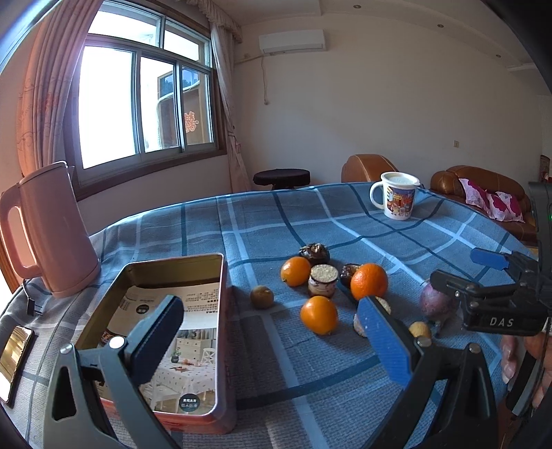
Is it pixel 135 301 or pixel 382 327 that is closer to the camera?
pixel 382 327

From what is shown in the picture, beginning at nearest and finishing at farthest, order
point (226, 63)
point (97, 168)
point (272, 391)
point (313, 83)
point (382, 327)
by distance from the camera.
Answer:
point (382, 327), point (272, 391), point (97, 168), point (226, 63), point (313, 83)

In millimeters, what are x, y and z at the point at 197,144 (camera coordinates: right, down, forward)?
(-717, -911, 1876)

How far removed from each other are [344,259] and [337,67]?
2.603 meters

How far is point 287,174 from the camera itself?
2.132m

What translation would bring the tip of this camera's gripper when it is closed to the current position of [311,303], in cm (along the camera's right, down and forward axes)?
(4.0, 2.9, 6.3)

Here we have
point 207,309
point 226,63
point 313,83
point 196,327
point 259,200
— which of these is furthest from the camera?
point 313,83

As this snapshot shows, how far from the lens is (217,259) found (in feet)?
0.856

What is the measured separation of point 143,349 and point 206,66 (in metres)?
2.588

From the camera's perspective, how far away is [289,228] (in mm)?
414

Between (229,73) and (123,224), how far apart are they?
2.292 meters

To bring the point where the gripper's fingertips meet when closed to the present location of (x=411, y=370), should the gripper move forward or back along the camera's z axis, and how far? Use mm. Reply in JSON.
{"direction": "back", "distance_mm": 78}

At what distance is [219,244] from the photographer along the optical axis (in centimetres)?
36.9

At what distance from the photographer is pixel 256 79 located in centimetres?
210.0

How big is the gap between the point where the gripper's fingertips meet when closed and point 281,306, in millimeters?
113

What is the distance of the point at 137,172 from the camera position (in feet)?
3.744

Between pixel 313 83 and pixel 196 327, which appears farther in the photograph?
pixel 313 83

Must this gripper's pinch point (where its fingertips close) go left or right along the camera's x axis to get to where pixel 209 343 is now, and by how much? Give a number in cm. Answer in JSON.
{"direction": "left", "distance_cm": 6.0}

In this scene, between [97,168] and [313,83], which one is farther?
[313,83]

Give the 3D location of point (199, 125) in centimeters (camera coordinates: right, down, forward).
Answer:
(-75.5, -119.6, 196.4)

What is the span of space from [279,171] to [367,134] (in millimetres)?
1159

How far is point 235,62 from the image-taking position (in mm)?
2000

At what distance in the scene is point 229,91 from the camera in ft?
6.318

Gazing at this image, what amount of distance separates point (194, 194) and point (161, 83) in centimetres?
109.5

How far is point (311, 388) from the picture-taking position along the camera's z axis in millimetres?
137

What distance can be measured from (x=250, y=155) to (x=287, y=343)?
103.89 inches

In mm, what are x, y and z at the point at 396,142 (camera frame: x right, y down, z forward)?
(1518, -1120, 2012)
